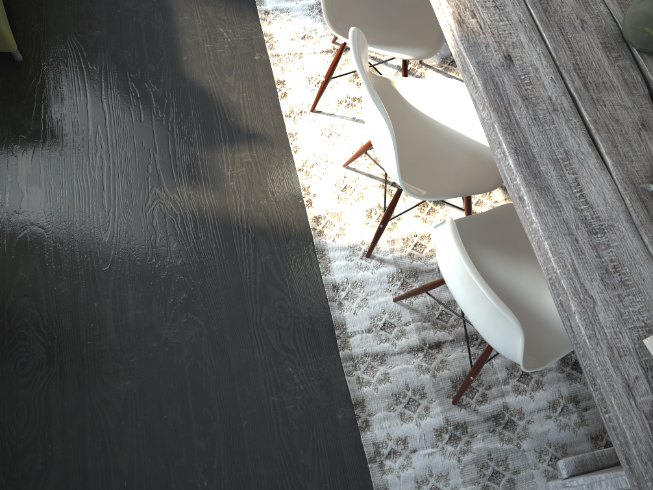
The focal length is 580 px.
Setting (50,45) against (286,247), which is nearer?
(286,247)

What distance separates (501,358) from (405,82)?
97cm

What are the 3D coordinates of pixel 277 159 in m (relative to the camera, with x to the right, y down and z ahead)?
(-0.19, -0.33, 2.21)

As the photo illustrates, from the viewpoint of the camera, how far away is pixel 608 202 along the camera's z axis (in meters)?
1.30

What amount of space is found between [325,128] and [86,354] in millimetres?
1202

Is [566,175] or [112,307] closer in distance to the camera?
[566,175]

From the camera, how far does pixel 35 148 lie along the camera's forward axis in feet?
7.05

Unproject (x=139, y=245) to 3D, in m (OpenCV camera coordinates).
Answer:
(-0.65, 0.00, 2.01)

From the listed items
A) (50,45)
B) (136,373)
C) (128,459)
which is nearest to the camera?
(128,459)

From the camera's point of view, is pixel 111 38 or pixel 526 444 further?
pixel 111 38

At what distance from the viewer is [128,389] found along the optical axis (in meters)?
1.80

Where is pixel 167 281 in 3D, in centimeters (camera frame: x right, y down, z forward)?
(-54, 13, 196)

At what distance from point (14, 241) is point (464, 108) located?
5.20 feet

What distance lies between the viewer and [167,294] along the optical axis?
1.94 m

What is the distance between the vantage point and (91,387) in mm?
1791

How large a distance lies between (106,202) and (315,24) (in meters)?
1.19

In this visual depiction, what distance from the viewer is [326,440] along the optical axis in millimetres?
1780

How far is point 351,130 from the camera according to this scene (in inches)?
90.3

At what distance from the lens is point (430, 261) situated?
2.07m

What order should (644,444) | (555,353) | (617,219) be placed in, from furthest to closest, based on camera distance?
(555,353), (617,219), (644,444)

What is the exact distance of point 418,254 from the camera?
6.82 ft

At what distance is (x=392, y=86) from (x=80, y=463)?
1.49 metres

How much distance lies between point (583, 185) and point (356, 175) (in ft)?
3.32
